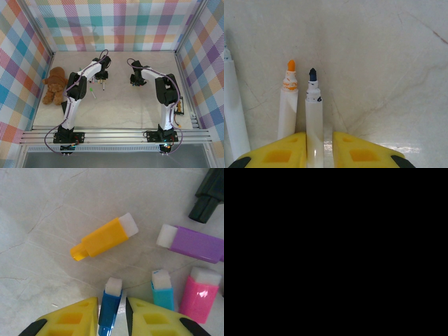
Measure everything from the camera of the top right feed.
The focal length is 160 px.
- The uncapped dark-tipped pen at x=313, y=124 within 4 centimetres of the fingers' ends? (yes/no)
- Yes.
